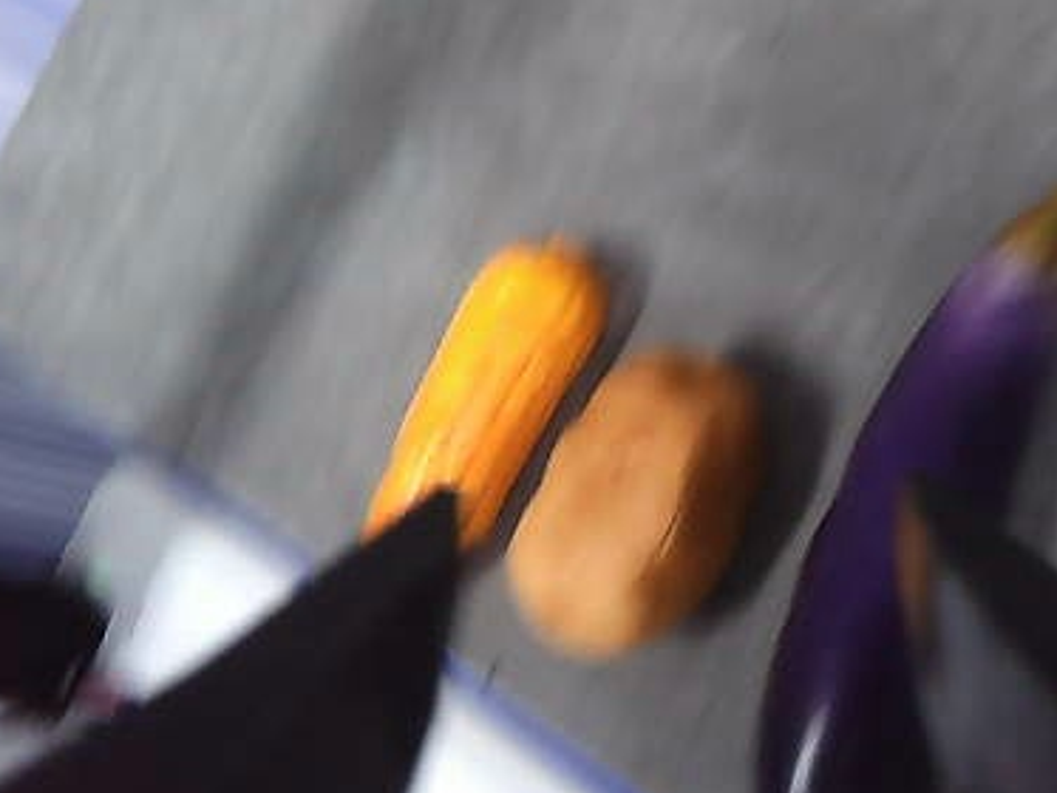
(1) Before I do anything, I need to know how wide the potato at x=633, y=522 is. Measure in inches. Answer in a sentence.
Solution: The estimated width of the potato at x=633, y=522 is 2.3 inches.
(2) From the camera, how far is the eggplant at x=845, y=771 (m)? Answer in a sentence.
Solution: The distance from the camera to the eggplant at x=845, y=771 is 0.298 meters.
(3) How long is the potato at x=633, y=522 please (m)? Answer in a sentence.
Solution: The estimated length of the potato at x=633, y=522 is 0.092 meters.
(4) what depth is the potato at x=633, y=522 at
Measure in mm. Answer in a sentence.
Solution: The camera is separated from the potato at x=633, y=522 by 350 millimeters.
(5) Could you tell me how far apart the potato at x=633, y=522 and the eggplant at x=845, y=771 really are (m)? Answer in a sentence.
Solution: The distance from the potato at x=633, y=522 to the eggplant at x=845, y=771 is 0.086 meters.
